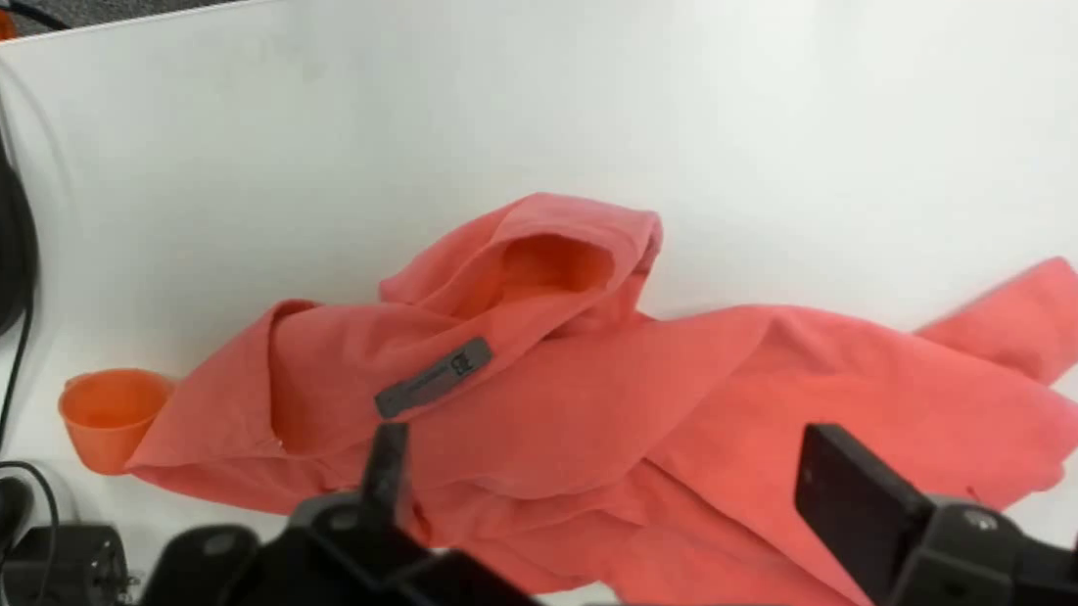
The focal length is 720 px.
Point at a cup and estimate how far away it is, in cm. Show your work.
Pixel: (99, 446)
Edges: (79, 458), (129, 369)
Apparent span = √((129 − 79)² + (458 − 369)²) = 102 px
Physical span ≈ 5.8 cm
Distance from the camera = focal length × physical span / apparent span = 720 × 5.8 / 102 = 40.9 cm
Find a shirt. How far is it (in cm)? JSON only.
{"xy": [644, 391], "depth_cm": 35.3}
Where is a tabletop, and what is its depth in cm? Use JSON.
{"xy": [224, 195], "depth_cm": 39.4}
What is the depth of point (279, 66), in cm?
36.5
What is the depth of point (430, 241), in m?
0.389
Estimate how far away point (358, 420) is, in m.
0.358
